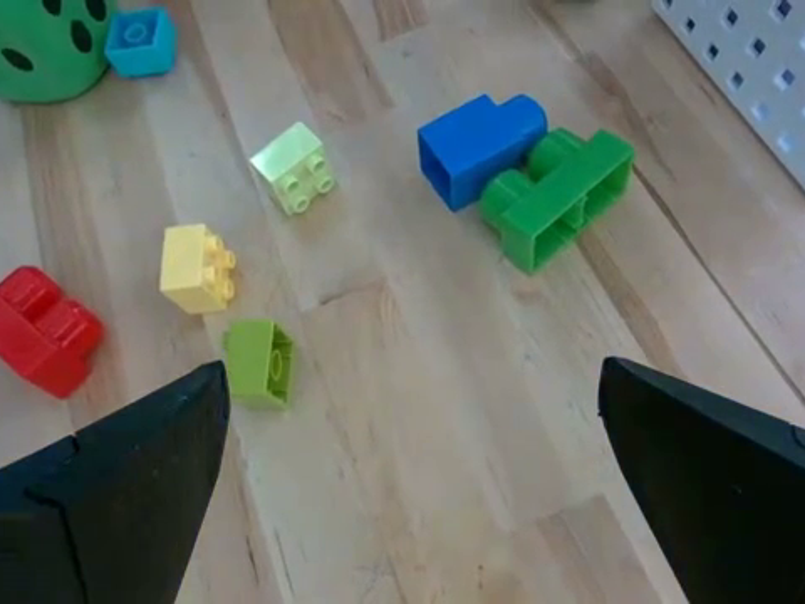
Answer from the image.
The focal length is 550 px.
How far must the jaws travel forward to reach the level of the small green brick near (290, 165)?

0.166 metres

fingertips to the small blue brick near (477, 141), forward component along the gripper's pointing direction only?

0.161 metres

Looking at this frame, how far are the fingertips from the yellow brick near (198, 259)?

0.167 metres

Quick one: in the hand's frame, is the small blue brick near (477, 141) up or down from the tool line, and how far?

up 0.035 metres

